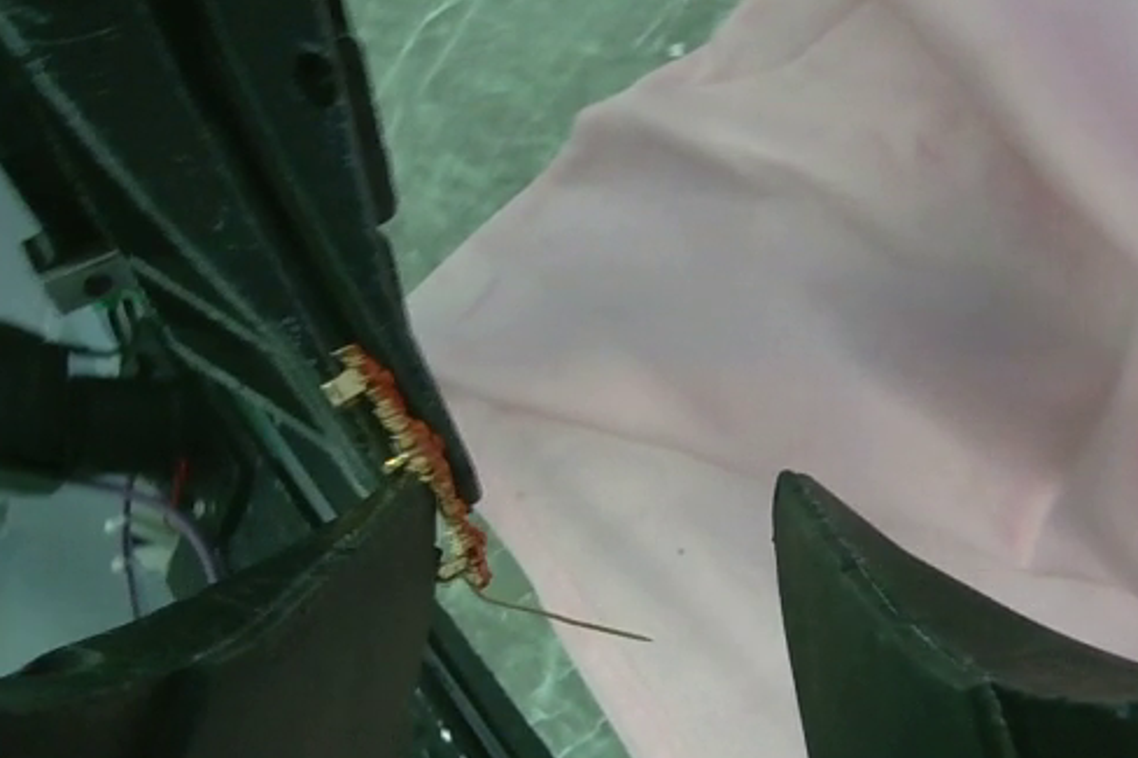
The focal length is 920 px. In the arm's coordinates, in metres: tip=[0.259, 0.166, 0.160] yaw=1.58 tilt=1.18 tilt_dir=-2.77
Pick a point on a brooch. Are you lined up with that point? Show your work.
Brooch: at (413, 465)
Spot straight below the gripper: (959, 510)
Offset right in the image ~ -0.025 m
Offset up in the image ~ 0.004 m
Image right, in the arm's axes = (cos(yaw), sin(yaw)) = (cos(1.58), sin(1.58)) = (-0.009, 1.000)
Image up, in the arm's axes = (-sin(yaw), cos(yaw)) = (-1.000, -0.009)
Move = offset right * image right + offset up * image up = -0.025 * (-0.009, 1.000) + 0.004 * (-1.000, -0.009) = (-0.004, -0.025) m
New position = tip + move = (0.259, 0.166) + (-0.004, -0.025) = (0.255, 0.141) m
Length of the move = sqrt((-0.004)**2 + (-0.025)**2) = 0.025 m
Lined up (within 0.02 m)? 0.025 >= 0.02, so no
